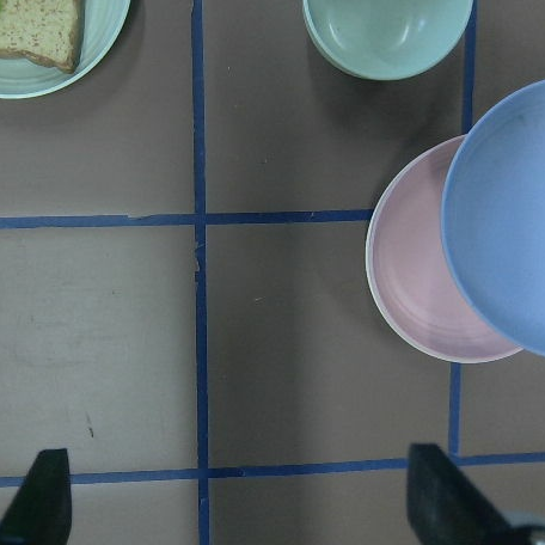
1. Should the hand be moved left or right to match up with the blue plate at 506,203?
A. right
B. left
A. right
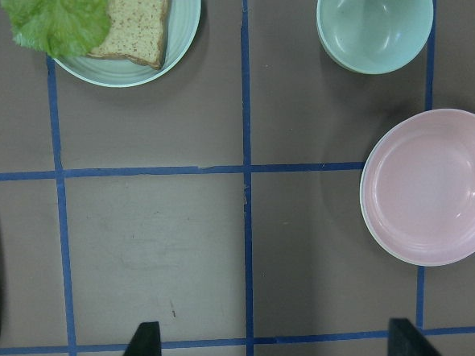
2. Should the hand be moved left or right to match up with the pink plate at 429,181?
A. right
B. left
A. right
